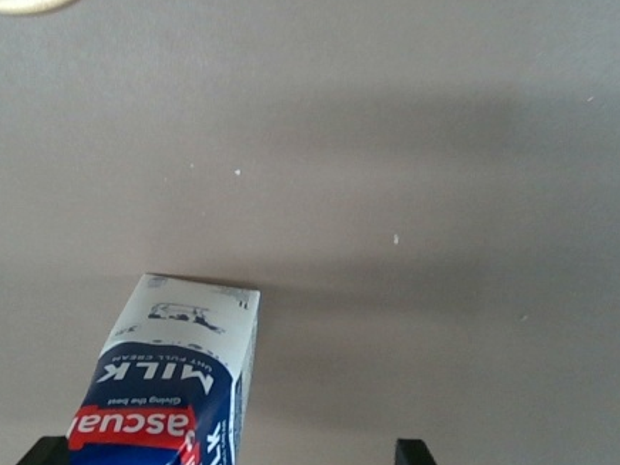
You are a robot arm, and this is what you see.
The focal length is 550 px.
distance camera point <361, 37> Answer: 30.8 centimeters
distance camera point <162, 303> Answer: 28.9 centimeters
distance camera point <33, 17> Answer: 29.7 centimeters
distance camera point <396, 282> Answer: 34.7 centimeters
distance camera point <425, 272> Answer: 34.6 centimeters
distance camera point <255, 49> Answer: 30.6 centimeters
